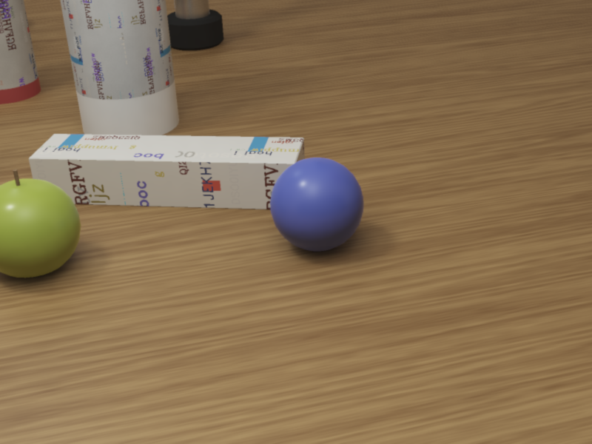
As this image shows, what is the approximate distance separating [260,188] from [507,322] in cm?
20.8

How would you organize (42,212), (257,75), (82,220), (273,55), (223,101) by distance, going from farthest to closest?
(273,55) → (257,75) → (223,101) → (82,220) → (42,212)

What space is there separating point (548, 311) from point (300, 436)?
0.172m

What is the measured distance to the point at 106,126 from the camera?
71.0cm

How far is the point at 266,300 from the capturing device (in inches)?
19.10

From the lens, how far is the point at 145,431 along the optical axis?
0.389 meters

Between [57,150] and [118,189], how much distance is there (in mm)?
56

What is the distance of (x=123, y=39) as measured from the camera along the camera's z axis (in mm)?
673

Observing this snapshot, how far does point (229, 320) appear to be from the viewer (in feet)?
1.536

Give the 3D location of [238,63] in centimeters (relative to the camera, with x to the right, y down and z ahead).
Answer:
(-6.4, -17.8, 91.0)

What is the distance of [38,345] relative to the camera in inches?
17.85

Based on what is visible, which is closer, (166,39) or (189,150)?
(189,150)

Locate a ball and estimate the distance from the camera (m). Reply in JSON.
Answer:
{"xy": [317, 204], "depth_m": 0.497}

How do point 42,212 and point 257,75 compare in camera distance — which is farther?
point 257,75

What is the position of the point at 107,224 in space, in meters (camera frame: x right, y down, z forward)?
(-0.134, 0.002, 0.579)

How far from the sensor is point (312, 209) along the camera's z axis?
0.497m

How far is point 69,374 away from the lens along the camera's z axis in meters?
0.430

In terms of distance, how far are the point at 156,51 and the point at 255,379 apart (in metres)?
0.371
